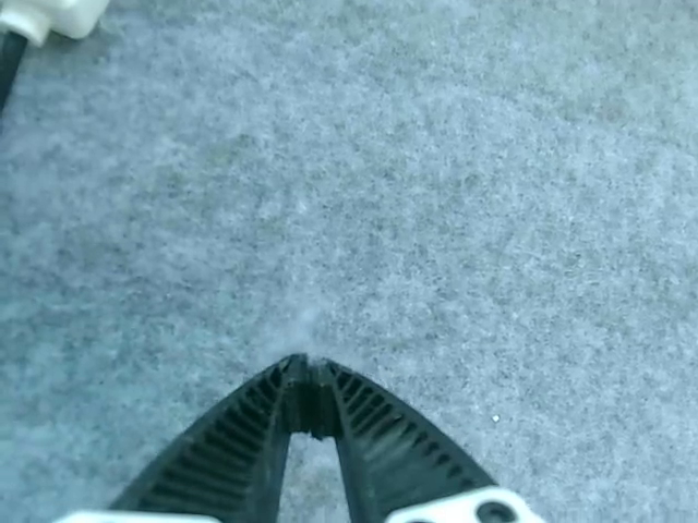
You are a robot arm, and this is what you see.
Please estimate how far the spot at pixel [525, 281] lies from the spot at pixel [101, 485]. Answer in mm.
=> approximately 139 millimetres
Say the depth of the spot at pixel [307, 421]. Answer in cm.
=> approximately 11.7 centimetres
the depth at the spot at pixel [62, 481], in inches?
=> approximately 4.8 inches
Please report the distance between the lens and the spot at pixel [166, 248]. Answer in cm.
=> approximately 13.9 centimetres
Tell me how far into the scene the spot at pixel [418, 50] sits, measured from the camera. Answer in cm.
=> approximately 17.9 centimetres
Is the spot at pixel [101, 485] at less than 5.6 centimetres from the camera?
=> no
